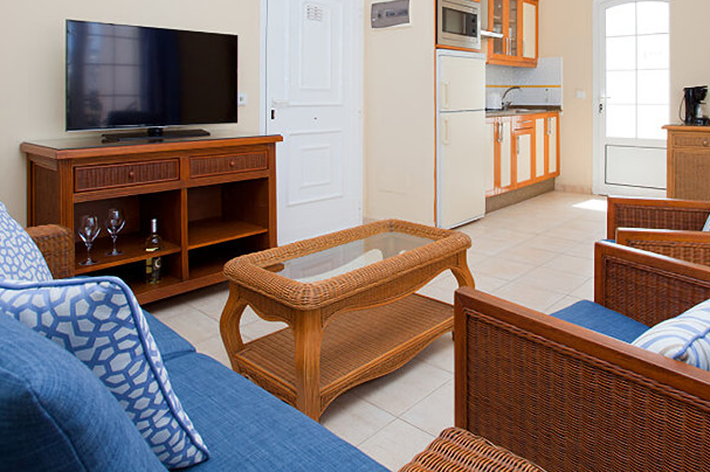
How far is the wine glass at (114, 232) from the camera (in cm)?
288.3
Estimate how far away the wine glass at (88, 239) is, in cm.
273.6
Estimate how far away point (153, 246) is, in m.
2.998
